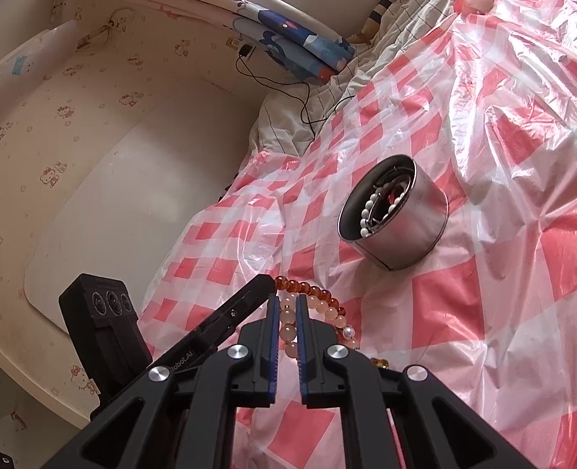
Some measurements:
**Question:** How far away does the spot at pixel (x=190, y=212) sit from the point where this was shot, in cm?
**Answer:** approx. 89.2cm

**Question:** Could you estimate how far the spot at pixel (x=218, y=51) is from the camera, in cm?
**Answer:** approx. 100.7cm

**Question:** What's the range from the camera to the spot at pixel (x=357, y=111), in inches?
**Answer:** approx. 20.2in

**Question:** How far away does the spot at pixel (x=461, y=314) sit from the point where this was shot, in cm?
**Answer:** approx. 12.6cm

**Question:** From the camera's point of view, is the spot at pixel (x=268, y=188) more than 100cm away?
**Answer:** no

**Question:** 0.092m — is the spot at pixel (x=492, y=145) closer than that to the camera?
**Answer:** no

